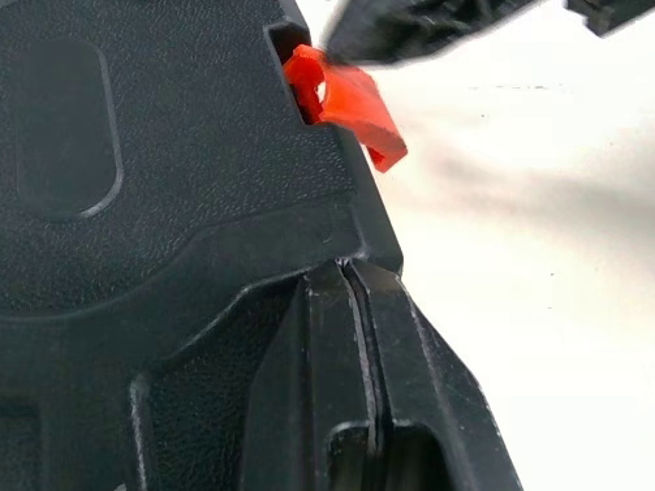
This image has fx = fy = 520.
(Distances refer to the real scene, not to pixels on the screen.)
direct distance the point at (x=552, y=94)–the point at (x=443, y=205): 7 centimetres
the point at (x=443, y=205) observed depth: 18 centimetres
additional distance the point at (x=274, y=35) beyond the point at (x=314, y=248): 4 centimetres
the point at (x=513, y=284) depth: 16 centimetres
measured depth of the point at (x=307, y=297): 8 centimetres
closest between the point at (x=552, y=94) and the point at (x=382, y=151): the point at (x=382, y=151)
Euclidean the point at (x=314, y=248)–the point at (x=513, y=284): 9 centimetres
